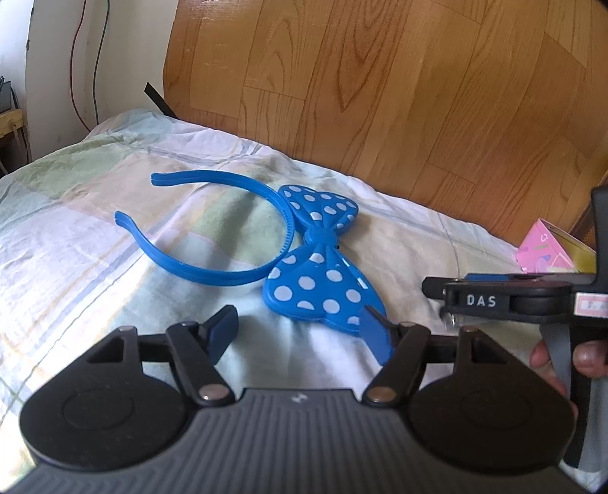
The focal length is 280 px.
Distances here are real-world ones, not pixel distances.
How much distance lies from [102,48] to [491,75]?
2.015ft

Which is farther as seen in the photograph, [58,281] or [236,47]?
[236,47]

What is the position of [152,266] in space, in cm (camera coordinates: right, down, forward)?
(-9.0, 1.3, 15.8)

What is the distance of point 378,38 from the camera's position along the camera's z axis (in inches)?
10.20

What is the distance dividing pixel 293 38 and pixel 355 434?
37.7 centimetres

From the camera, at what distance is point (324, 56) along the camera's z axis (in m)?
0.29

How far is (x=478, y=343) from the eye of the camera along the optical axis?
0.250 feet

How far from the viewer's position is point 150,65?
1.120ft

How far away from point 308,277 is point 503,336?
188 mm

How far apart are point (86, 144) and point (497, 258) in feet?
1.87

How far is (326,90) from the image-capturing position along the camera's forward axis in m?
0.32

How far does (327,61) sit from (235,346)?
0.32 m

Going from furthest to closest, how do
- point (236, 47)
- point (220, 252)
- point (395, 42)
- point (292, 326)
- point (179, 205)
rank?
point (236, 47) → point (395, 42) → point (179, 205) → point (220, 252) → point (292, 326)

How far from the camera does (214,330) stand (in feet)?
0.35

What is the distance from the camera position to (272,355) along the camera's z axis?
14.5 centimetres

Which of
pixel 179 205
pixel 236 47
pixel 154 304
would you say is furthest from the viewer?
pixel 236 47

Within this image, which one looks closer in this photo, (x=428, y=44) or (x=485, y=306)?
(x=485, y=306)

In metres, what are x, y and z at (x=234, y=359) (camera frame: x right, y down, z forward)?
(-0.033, 0.060, 0.137)

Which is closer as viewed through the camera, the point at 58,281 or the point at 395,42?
the point at 58,281

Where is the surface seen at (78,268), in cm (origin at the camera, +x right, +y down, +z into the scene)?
(-15.4, 1.6, 15.5)

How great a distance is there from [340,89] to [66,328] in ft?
1.18

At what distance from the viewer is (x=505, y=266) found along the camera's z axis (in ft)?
0.97

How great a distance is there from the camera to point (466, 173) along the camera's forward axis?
33.5cm
